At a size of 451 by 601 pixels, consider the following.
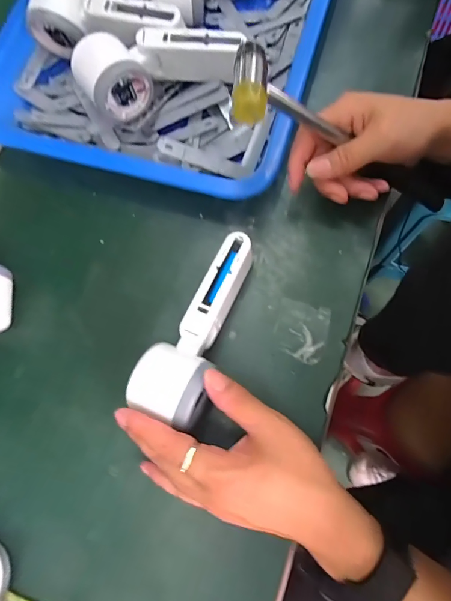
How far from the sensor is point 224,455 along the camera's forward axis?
9.54 inches

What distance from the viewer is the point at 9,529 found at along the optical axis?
309 millimetres

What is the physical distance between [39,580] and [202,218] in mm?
337

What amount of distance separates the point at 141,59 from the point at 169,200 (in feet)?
0.45

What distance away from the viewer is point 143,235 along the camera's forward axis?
36.6 cm

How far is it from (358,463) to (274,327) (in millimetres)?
663

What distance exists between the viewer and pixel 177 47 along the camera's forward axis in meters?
0.34

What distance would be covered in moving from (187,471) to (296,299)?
0.17 metres

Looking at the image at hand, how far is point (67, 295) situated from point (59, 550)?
21.7 centimetres

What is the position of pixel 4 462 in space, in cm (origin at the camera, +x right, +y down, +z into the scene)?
(-18.6, 13.8, 32.2)

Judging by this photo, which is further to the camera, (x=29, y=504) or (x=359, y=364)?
(x=359, y=364)

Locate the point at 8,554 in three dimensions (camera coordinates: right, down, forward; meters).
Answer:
(-0.171, 0.204, 0.301)

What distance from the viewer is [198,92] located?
1.214ft

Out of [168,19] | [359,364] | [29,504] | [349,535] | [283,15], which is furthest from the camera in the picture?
[359,364]

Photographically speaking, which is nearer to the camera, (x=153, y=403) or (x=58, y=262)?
(x=153, y=403)

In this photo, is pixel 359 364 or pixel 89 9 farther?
pixel 359 364

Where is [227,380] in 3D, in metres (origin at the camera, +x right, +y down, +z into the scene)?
(0.003, 0.059, 0.263)

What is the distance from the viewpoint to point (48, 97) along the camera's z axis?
40.7cm

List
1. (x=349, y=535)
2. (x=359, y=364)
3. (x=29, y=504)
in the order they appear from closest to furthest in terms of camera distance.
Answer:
(x=349, y=535), (x=29, y=504), (x=359, y=364)

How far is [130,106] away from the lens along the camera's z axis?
1.202 feet

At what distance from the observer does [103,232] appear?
1.214ft

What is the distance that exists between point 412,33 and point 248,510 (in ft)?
1.70

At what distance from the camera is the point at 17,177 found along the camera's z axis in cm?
39.4
